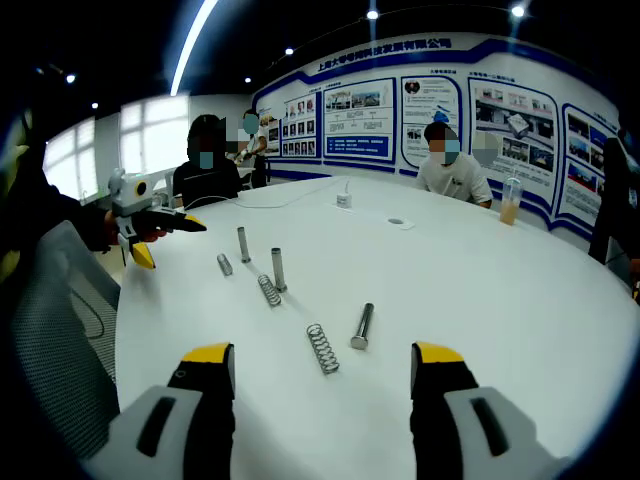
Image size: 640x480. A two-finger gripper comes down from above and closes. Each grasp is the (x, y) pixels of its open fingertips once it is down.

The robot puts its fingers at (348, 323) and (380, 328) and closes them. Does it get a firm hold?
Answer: Yes

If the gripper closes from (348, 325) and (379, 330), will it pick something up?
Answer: Yes

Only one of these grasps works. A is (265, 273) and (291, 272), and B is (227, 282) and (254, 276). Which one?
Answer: A

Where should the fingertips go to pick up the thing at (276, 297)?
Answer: [[257, 268], [295, 280]]

